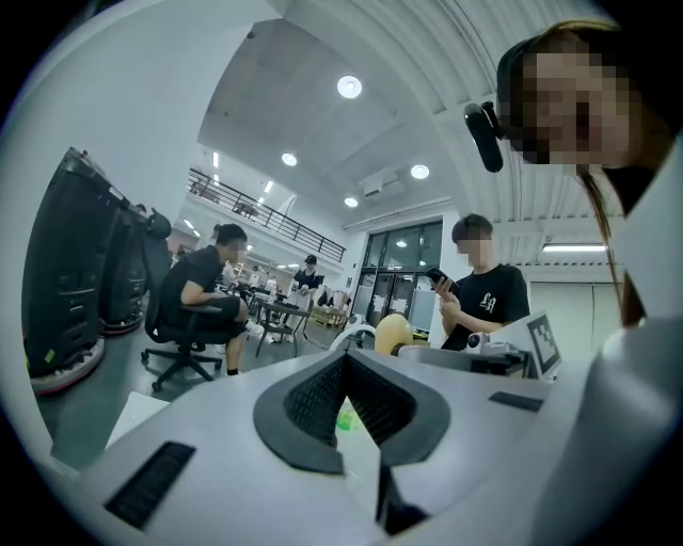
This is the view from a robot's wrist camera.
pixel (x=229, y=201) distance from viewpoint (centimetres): 496.1
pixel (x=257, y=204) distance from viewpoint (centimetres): 562.9
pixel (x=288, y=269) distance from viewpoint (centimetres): 632.5
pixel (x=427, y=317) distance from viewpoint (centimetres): 430.2
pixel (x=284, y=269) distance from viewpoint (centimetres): 625.4
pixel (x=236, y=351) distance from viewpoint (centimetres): 102.5
